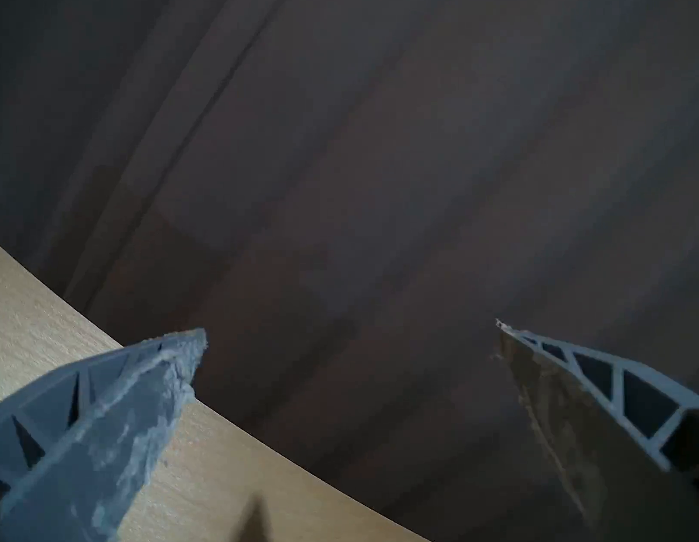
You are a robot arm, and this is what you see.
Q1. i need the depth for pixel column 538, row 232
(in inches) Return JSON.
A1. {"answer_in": 27.9}

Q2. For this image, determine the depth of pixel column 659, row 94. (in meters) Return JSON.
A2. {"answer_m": 0.579}

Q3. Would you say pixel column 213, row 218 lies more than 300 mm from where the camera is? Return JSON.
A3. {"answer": true}

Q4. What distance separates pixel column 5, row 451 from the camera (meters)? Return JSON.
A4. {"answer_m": 0.061}

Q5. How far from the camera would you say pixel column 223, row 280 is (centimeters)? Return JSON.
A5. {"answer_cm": 82.8}

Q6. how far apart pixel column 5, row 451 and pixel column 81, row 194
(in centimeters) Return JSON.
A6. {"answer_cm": 86.5}

